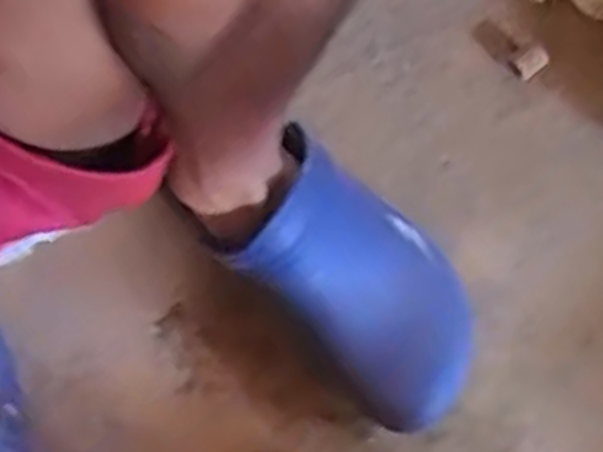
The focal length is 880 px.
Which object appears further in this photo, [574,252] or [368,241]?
[574,252]

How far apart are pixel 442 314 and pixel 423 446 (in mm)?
101

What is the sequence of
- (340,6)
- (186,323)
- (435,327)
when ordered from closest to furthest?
1. (340,6)
2. (435,327)
3. (186,323)

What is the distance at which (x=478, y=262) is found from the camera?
0.62 m

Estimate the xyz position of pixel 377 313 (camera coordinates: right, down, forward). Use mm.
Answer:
(47, 54, 539)

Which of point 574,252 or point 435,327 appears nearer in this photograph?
point 435,327

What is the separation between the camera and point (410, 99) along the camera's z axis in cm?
63.9

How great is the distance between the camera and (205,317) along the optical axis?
0.60 meters

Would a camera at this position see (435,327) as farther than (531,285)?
No

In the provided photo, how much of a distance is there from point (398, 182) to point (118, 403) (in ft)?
0.82

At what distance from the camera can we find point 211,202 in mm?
503

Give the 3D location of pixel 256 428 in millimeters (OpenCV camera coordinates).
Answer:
(-30, 136, 587)

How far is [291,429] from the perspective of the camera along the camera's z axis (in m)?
0.58

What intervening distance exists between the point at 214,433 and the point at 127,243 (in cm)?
14.3

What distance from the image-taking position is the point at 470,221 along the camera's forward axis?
0.62 meters

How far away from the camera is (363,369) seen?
0.54 meters

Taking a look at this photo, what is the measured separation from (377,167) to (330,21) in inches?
12.80

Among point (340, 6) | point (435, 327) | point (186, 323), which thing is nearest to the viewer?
point (340, 6)

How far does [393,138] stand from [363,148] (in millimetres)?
22

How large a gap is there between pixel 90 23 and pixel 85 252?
30.7 centimetres

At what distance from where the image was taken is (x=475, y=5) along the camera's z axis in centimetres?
64.5

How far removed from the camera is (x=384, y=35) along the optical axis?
0.64 meters

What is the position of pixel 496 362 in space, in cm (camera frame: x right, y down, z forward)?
(13.5, 9.5, 59.9)
